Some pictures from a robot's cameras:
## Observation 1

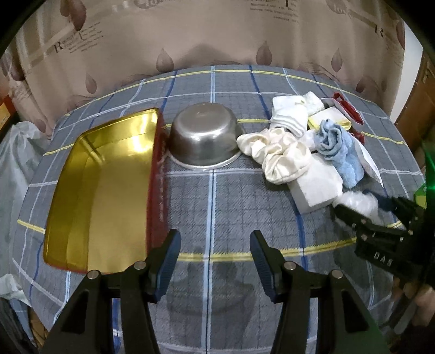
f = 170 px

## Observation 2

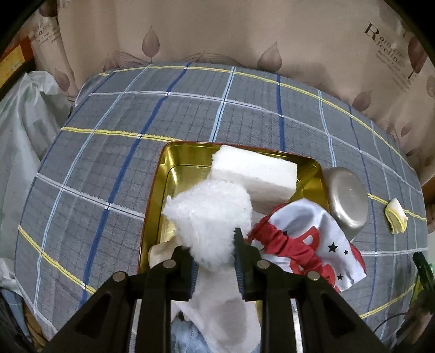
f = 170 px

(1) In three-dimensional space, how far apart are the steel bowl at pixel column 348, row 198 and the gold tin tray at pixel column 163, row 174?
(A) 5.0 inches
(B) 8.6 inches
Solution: B
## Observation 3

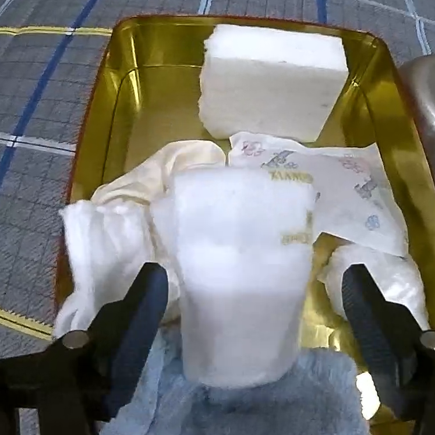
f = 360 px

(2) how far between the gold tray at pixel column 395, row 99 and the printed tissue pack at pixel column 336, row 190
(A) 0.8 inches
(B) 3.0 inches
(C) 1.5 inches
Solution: B
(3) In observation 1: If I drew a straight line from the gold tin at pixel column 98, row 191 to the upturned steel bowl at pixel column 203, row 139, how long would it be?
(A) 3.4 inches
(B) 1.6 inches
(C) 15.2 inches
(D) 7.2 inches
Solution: D
